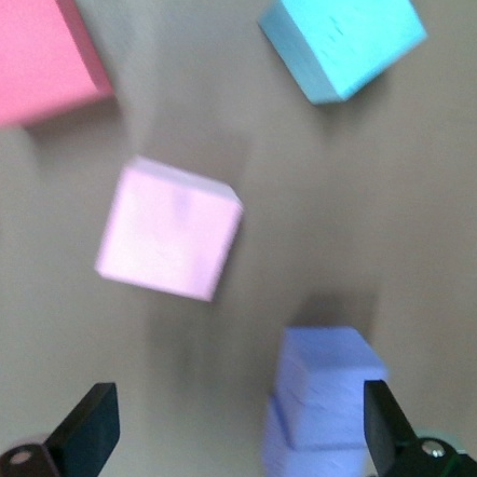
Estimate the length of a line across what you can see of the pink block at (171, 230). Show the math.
Physical size ≈ 6.5 cm
Edges: (110, 214), (229, 246)
Size in pixels = √((229 − 110)² + (246 − 214)²) = 123 px
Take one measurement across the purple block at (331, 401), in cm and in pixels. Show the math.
Physical size ≈ 8.3 cm
Edges: (331, 327), (331, 446)
Size in pixels = 446 − 327 = 119 px
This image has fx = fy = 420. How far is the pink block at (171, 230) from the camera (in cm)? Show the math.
Depth = focal length × physical size ÷ size in pixels = 420 × 6.5 ÷ 123 = 22.2 cm
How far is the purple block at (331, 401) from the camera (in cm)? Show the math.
Depth = focal length × physical size ÷ size in pixels = 420 × 8.3 ÷ 119 = 29.3 cm
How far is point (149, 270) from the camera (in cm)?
22.9
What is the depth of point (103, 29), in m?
0.243
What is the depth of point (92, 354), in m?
0.298
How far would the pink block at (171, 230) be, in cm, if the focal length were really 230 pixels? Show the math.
Depth = focal length × physical size ÷ size in pixels = 230 × 6.5 ÷ 123 = 12.2 cm
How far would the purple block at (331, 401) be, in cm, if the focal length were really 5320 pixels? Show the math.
Depth = focal length × physical size ÷ size in pixels = 5320 × 8.3 ÷ 119 = 371.1 cm
